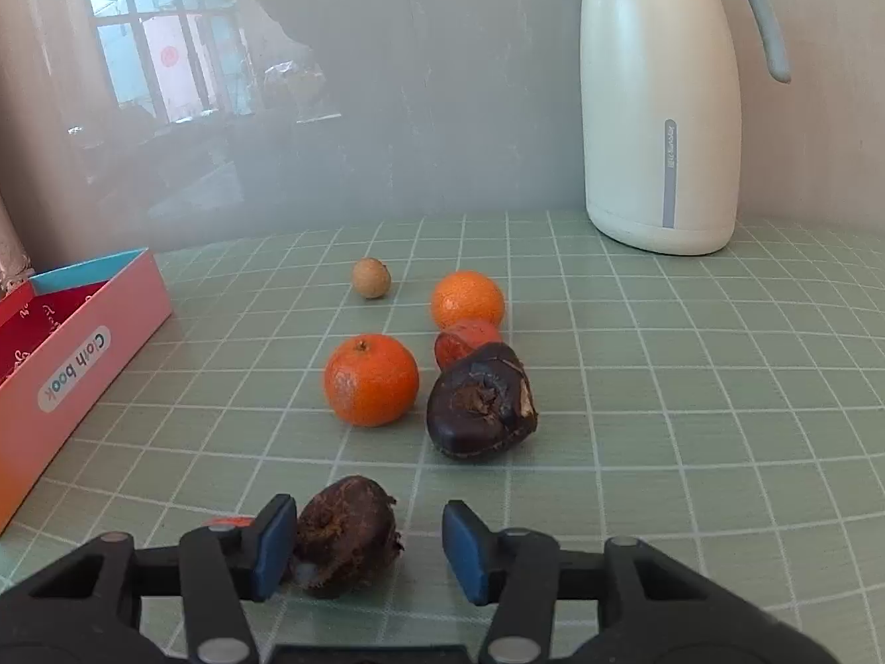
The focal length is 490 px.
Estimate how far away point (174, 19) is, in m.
0.375
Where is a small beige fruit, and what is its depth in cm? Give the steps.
Pixel: (372, 282)
Opposite edges: (371, 258), (371, 299)
Apparent span = 299 - 258 = 41 px
True span ≈ 2.7 cm
Distance from the camera = focal length · true span / apparent span = 490 · 2.7 / 41 = 32.3 cm
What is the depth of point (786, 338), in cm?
20.8
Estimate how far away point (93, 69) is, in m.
0.422
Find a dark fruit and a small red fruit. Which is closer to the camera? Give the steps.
Dark fruit: at (479, 411), depth ≈ 18.9 cm
Small red fruit: at (465, 336), depth ≈ 21.9 cm
Compare the depths: 18.9 < 21.9
Closer to the camera: dark fruit
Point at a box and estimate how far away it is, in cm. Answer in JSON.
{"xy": [56, 342], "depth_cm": 25.0}
